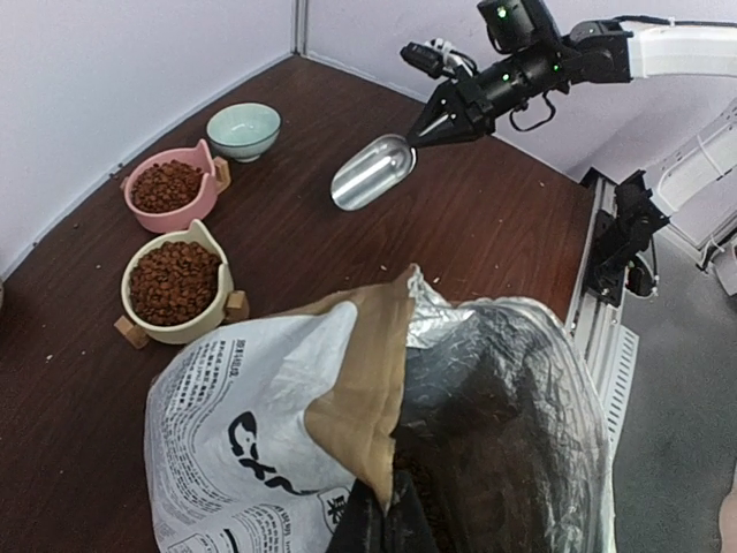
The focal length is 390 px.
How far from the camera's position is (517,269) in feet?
1.71

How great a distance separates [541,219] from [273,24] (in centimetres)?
66.9

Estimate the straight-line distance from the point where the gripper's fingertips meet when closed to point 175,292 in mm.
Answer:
352

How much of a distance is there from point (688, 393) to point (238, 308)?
639 mm

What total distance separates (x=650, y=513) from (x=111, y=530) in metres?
0.63

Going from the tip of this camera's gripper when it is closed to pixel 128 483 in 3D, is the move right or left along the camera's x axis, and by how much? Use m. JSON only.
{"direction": "left", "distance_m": 0.259}

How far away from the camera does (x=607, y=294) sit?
507 mm

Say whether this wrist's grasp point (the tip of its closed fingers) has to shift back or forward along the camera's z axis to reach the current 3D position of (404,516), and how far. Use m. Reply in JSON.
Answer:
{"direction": "back", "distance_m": 0.024}

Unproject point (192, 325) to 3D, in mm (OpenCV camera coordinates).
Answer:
(-186, 37, 358)

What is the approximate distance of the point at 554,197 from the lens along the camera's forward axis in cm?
61.6

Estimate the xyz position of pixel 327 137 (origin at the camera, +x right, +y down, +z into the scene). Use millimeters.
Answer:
(-84, -248, 605)

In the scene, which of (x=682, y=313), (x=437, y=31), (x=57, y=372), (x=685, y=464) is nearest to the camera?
(x=57, y=372)

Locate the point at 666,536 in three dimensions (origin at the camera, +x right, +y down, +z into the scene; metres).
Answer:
(0.375, 0.324, 0.336)

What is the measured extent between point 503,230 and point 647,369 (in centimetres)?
30.3

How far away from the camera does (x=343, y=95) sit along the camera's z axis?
67.9 cm

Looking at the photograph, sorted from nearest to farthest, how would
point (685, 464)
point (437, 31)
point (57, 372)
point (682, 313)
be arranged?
point (57, 372)
point (685, 464)
point (682, 313)
point (437, 31)

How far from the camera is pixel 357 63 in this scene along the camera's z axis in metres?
0.77

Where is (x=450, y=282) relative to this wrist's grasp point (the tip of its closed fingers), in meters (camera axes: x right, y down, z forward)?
(0.091, -0.060, 0.397)

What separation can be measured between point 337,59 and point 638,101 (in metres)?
0.63

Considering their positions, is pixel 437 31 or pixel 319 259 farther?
pixel 437 31

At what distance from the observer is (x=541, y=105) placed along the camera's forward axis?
63.5 centimetres

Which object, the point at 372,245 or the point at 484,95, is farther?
the point at 372,245

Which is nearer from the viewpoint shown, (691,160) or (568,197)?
(691,160)

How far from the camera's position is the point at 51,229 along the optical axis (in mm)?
443

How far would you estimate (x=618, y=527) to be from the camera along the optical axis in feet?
1.13

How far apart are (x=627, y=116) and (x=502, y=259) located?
0.39 metres

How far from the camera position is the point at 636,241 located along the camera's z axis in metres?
0.47
